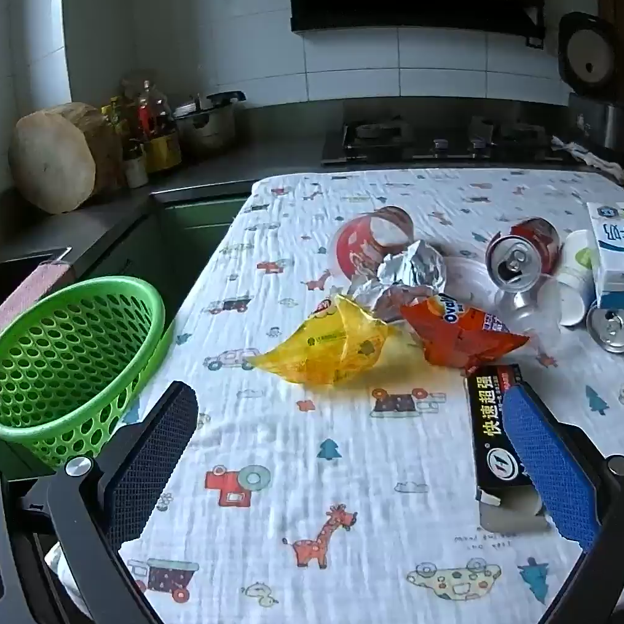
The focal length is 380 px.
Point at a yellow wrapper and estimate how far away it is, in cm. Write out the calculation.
Location: (328, 351)
Opposite edges: (303, 321), (349, 380)
Apparent span = √((349 − 303)² + (380 − 321)²) = 75 px
Actual span ≈ 5.6 cm
Distance from the camera = focal length × actual span / apparent span = 380 × 5.6 / 75 = 28.4 cm
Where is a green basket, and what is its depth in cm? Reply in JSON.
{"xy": [70, 366], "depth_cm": 43.2}
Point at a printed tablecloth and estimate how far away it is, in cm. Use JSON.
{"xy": [347, 453], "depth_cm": 23.9}
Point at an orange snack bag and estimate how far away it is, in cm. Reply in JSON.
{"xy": [461, 333], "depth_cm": 24.1}
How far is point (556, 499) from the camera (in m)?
0.070
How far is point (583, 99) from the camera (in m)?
0.934
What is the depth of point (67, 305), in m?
0.419
